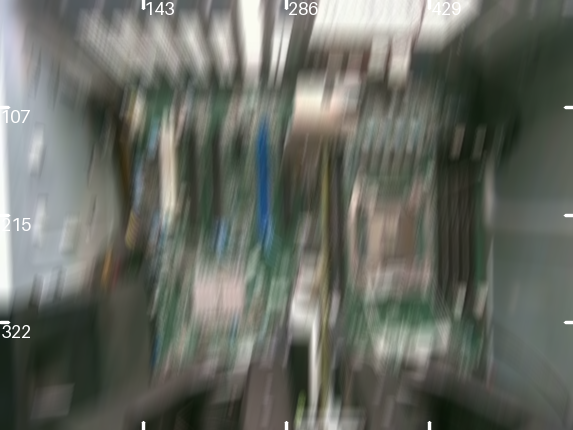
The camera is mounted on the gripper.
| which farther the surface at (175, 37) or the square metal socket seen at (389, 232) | square metal socket seen at (389, 232) |
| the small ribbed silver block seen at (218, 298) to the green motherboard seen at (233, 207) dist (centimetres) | 8.1 |
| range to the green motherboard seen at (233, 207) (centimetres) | 31.5 |
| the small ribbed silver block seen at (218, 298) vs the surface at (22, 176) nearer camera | surface at (22, 176) |
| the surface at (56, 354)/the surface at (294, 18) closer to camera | surface at (56, 354) |
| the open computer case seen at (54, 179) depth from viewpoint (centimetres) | 20.5 |
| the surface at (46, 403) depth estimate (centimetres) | 17.8 |
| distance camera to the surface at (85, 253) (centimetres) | 23.9 |
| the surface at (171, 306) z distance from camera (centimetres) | 31.1 |
